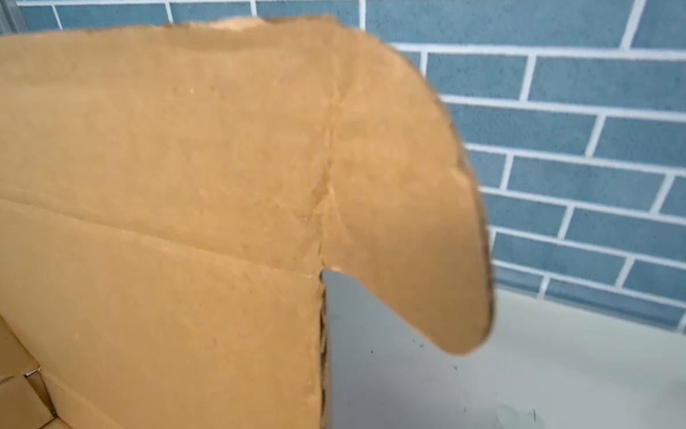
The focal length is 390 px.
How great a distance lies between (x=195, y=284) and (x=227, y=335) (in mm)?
16

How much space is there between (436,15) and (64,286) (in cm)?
35.4

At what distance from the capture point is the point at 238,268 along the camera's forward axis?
3.53 inches

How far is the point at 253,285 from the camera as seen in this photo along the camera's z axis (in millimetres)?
89

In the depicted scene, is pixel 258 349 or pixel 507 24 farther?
pixel 507 24

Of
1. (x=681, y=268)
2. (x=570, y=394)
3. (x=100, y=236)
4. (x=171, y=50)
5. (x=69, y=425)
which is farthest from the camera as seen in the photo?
(x=681, y=268)

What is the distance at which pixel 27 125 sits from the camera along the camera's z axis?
0.110m

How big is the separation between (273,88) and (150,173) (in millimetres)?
43

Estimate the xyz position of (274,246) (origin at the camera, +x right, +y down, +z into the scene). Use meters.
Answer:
(-0.014, 0.007, 0.081)

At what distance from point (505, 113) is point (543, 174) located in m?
0.067

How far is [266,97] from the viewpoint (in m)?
0.069

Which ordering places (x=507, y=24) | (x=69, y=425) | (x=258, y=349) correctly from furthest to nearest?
(x=507, y=24) > (x=69, y=425) > (x=258, y=349)

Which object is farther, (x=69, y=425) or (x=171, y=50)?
(x=69, y=425)

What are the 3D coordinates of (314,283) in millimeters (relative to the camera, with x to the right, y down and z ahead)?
(-6, 14, 79)

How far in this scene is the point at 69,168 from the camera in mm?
109

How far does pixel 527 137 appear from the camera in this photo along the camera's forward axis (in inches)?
15.28

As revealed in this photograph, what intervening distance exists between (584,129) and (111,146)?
0.386 m

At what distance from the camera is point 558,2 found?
0.337 meters

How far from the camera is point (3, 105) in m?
0.112

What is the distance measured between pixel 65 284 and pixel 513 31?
1.211 ft

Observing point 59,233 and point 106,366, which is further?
point 106,366

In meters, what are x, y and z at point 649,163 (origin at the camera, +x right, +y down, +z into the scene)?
(0.261, -0.039, 0.359)

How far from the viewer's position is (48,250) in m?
0.144
